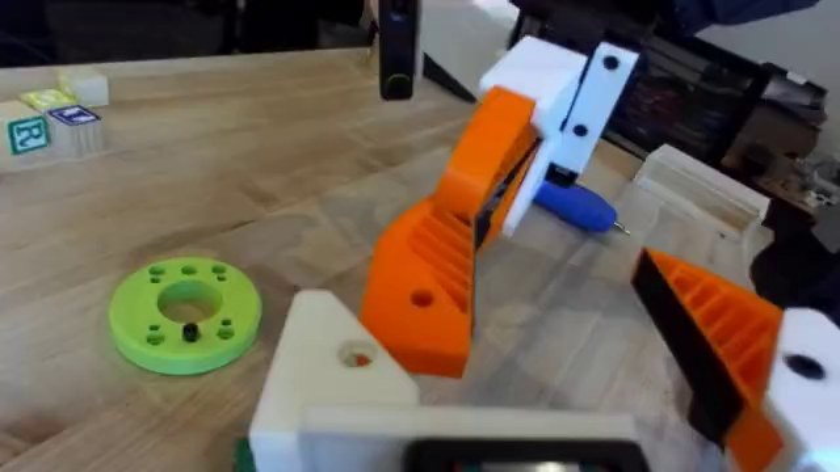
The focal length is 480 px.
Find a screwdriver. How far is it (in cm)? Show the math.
Position in the image: (572, 202)
Edge pixels: (576, 226), (592, 193)
Size in pixels = √((592 − 576)² + (226 − 193)²) = 37 px
Actual size ≈ 4.5 cm
Depth = focal length × actual size ÷ size in pixels = 480 × 4.5 ÷ 37 = 58.4 cm
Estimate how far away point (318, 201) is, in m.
0.483
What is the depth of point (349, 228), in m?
0.464
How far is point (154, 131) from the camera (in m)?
0.487
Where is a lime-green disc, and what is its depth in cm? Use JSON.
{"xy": [176, 348], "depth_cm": 29.0}
